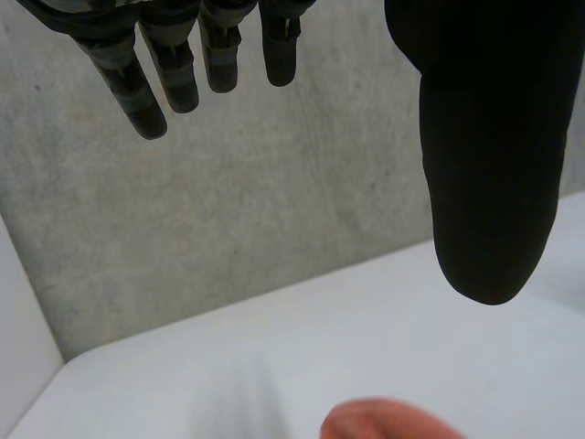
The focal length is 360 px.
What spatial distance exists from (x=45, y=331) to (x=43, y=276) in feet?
0.317

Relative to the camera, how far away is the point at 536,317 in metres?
0.458

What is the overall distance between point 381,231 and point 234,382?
0.445 metres

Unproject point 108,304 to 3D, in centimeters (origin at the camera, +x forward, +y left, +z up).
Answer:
(67.2, 34.8, -15.4)

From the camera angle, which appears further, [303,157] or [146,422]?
[303,157]

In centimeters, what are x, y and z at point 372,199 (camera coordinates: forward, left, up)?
(74.9, -16.5, 4.7)

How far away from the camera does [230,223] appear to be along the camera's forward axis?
69.6 centimetres

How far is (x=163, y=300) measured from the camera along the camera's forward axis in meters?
0.692

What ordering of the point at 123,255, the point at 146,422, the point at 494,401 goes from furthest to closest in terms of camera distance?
the point at 123,255
the point at 146,422
the point at 494,401

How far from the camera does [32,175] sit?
2.011 ft

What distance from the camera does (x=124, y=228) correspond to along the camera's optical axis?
0.658m

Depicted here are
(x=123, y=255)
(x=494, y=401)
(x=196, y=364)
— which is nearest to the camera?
(x=494, y=401)

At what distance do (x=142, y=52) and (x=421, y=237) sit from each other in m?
0.653

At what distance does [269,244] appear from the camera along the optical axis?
71.8cm

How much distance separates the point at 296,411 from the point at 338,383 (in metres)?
0.058

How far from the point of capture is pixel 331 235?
0.742 m

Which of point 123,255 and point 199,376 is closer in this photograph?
point 199,376

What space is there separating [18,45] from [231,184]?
0.408 m

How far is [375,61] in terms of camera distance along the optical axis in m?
0.704

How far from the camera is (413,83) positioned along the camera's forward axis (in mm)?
728

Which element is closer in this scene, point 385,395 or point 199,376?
point 385,395

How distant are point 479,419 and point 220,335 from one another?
1.303 feet

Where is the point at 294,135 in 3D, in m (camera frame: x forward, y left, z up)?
(0.696, -0.003, 0.168)
